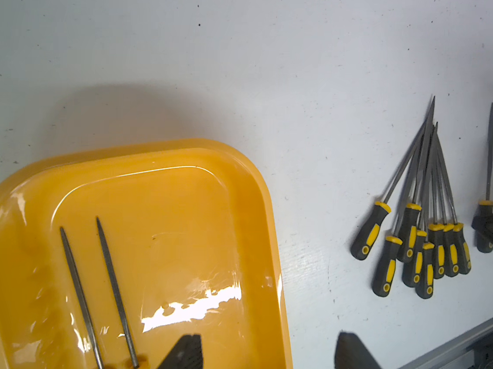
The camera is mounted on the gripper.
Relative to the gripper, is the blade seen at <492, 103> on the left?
No
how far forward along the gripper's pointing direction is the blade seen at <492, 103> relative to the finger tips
31.2 cm
